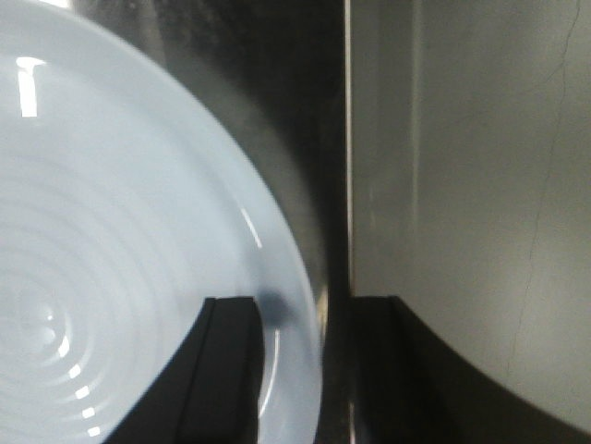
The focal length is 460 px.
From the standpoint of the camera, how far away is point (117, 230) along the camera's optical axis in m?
0.12

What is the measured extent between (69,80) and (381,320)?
9.3cm

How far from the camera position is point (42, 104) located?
0.12m

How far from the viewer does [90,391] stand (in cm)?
13.2

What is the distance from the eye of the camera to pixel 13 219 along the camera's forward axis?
12.5 cm

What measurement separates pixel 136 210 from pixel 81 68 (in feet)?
0.12

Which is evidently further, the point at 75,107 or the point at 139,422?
the point at 75,107

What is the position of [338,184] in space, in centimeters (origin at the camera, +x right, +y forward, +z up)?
(1.0, 10.9, 0.6)

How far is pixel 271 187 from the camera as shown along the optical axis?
111mm

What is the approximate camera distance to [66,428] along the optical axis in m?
0.13

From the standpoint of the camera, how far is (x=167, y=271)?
0.12m

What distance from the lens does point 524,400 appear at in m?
0.07

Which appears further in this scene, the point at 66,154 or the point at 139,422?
the point at 66,154

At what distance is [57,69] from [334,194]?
0.242ft

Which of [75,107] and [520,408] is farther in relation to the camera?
[75,107]

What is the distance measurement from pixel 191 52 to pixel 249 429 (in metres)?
0.08

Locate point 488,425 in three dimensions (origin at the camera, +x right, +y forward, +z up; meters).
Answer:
(0.027, 0.064, -0.030)

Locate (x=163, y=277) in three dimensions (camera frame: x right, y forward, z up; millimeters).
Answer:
(-35, 123, -19)

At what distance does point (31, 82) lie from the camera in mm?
114

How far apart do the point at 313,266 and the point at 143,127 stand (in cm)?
5.4

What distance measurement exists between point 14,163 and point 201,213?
0.05 metres
